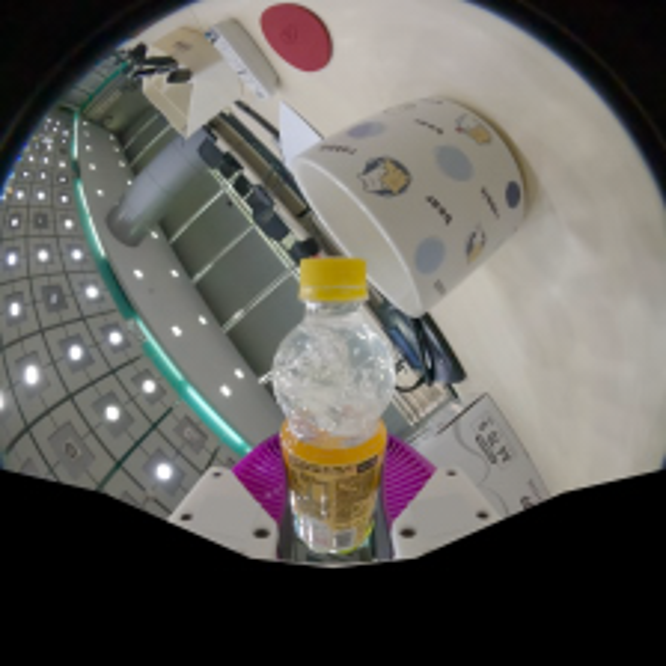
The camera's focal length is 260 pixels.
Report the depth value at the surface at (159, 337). Approximately 305 centimeters
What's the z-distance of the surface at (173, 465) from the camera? Approximately 195 centimeters
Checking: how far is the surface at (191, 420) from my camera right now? Approximately 269 centimeters
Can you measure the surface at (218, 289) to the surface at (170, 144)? Approximately 333 centimeters
